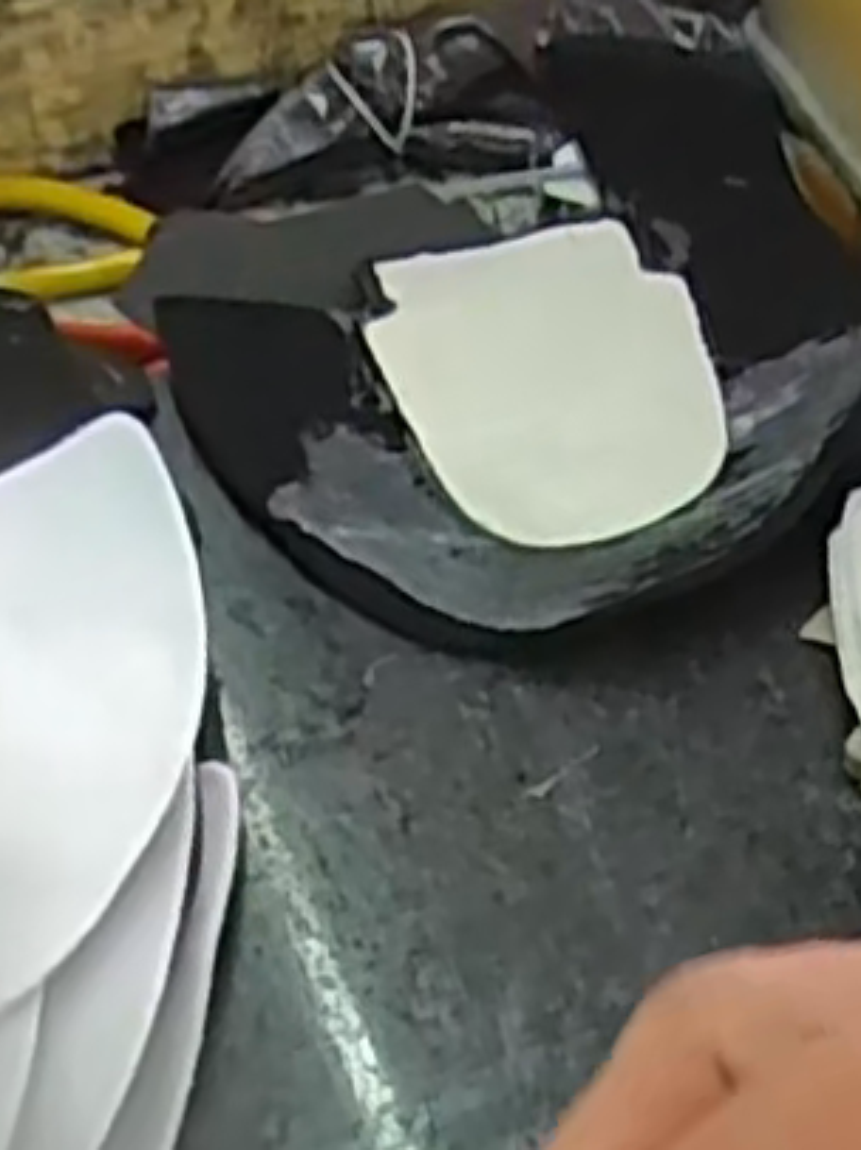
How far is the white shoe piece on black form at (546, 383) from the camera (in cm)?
42.3
